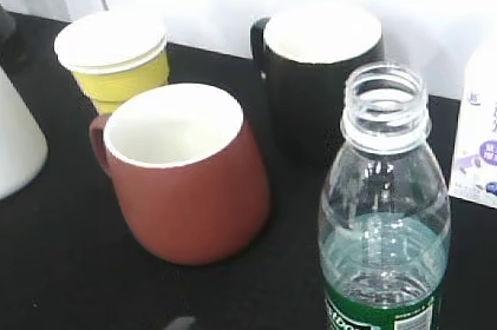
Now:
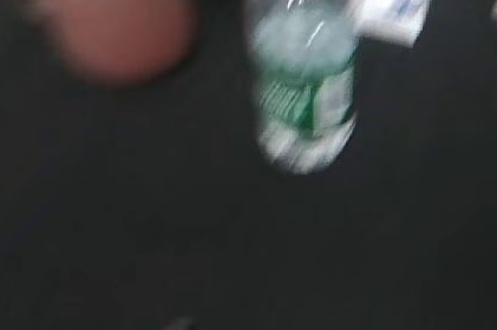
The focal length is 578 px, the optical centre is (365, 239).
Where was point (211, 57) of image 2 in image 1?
[287, 231]
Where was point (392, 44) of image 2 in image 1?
[493, 221]
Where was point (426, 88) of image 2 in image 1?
out of view
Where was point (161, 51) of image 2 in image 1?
[231, 230]
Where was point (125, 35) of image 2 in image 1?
[193, 218]
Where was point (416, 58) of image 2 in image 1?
out of view
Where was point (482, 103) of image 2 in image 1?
out of view
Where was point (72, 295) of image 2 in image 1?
out of view
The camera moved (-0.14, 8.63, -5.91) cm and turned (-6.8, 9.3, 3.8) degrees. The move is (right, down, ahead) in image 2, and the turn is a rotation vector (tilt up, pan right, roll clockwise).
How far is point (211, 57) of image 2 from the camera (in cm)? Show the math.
In image 1: (287, 231)
Lens distortion: small
Corrected for the turn = (287, 231) rotated by (6.8, -9.3, -3.8) degrees = (185, 169)
Shift in y = 169 - 57 = 112 px
Pixels from centre = 169 - 239 = -70 px
Depth = (focal length · move down - pixels from centre · move ahead) / shift = (578 · 8.63 - (-70) · (-5.91)) / 112 = (4988.14 - 413.7) / 112 = 4574.44 / 112 = 40.8 cm
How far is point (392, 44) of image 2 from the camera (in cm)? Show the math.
In image 1: (493, 221)
Lens distortion: small
Corrected for the turn = (493, 221) rotated by (6.8, -9.3, -3.8) degrees = (394, 148)
Shift in y = 148 - 44 = 104 px
Pixels from centre = 148 - 239 = -91 px
Depth = (focal length · move down - pixels from centre · move ahead) / shift = (578 · 8.63 - (-91) · (-5.91)) / 104 = (4988.14 - 537.81) / 104 = 4450.33 / 104 = 42.8 cm
